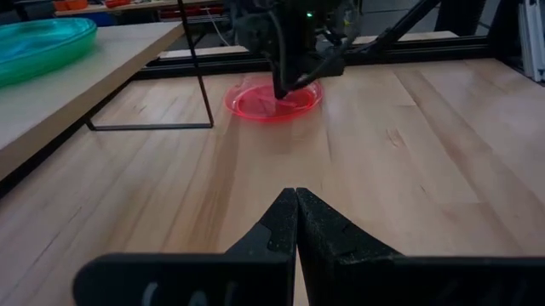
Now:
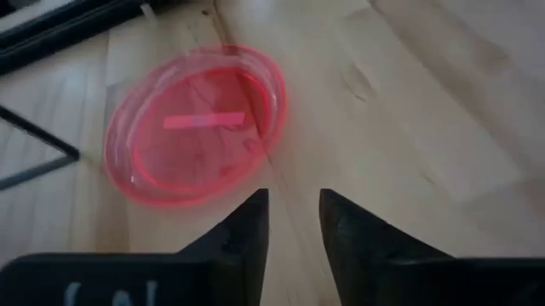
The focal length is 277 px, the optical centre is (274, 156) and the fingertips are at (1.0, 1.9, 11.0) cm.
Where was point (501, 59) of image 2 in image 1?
[489, 150]
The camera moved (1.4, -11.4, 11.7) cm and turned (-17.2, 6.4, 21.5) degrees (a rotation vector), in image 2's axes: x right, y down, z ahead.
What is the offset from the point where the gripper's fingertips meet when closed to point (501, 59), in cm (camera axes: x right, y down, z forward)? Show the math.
Same point in image 1: (489, 150)
Lens distortion: small
With the camera's turn undone = (489, 150) rotated by (17.2, -6.4, -21.5) degrees = (428, -7)
Shift in x = 428 − 501 = -73 px
Pixels from centre = 428 − 274 = 154 px
Depth = (focal length × move right − pixels from centre × move ahead) ÷ shift = (277 × 1.4 − 154 × 11.7) ÷ (-73) = (387.8 − 1801.8) ÷ (-73) = -1414 ÷ (-73) = 19.4 cm
Right of the camera ≈ 16.1 cm
Down from the camera ≈ -6.9 cm
Offset = (right, down, depth) − fingertips = (16.1, -6.9, 19.4) − (1.0, 1.9, 11.0) = (15.1, -8.8, 8.4) cm
Between the fingers? no
